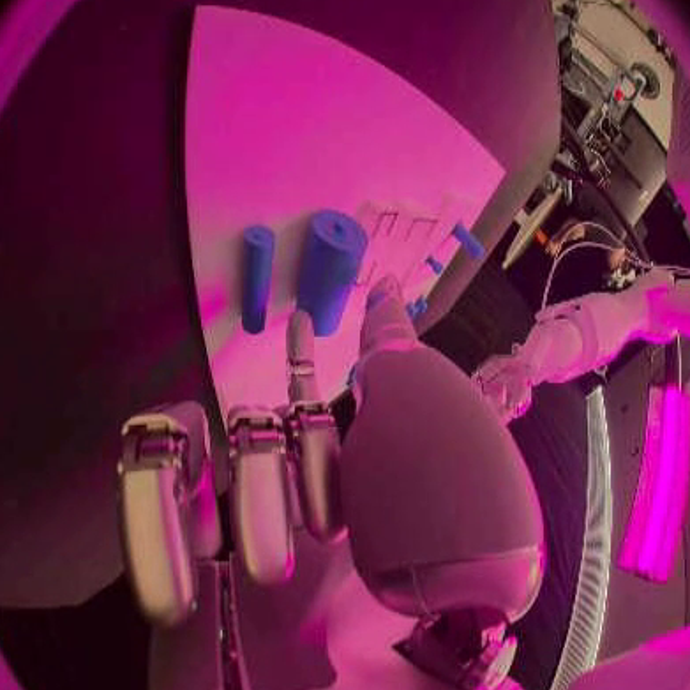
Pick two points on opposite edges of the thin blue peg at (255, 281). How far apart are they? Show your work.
True size ≈ 4.8 cm
Edge pixels: (253, 332), (259, 227)
Size in pixels = √((259 - 253)² + (332 - 227)²) = 105 px
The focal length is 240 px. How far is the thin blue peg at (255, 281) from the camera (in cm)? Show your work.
Depth = focal length · true size / size in pixels = 240 · 4.8 / 105 = 11.0 cm
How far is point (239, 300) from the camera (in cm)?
12.4
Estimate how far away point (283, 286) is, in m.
0.144
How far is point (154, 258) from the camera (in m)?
0.074
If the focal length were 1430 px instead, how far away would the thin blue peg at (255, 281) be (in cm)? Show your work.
Depth = focal length · true size / size in pixels = 1430 · 4.8 / 105 = 65.4 cm
